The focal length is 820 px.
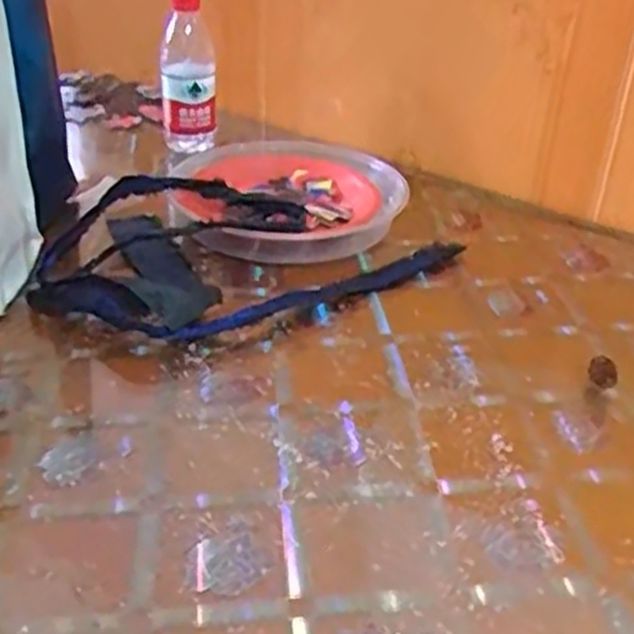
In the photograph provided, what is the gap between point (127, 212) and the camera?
30.66 inches

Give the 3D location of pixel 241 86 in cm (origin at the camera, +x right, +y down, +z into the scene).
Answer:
(-10.0, -30.7, 109.5)

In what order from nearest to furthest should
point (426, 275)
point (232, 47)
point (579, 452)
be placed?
point (579, 452) < point (426, 275) < point (232, 47)

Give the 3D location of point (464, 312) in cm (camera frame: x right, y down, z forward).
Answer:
(12.1, -0.4, 67.5)

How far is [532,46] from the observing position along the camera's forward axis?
2.689 feet

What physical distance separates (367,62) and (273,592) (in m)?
0.841

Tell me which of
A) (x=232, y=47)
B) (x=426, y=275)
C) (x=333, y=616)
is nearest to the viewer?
(x=333, y=616)

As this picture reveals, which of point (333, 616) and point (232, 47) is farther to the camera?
point (232, 47)

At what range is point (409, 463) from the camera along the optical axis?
51.9cm

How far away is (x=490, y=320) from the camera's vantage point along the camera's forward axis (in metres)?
0.667

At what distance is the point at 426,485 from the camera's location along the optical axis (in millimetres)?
504

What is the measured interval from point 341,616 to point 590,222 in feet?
1.823

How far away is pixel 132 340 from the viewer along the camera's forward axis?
621 millimetres

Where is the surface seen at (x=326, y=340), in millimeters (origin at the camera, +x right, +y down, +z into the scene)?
(8, 18, 641)

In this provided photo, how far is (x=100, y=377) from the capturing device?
0.585 m

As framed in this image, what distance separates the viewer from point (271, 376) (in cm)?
59.5

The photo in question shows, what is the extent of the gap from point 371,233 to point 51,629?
476 mm

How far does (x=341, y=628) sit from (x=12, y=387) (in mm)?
296

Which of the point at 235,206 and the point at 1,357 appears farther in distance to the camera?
the point at 235,206

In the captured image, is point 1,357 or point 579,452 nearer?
point 579,452

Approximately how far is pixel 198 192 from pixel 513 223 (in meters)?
0.317

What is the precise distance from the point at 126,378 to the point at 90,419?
0.052 meters

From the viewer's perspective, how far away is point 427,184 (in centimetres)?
91.3
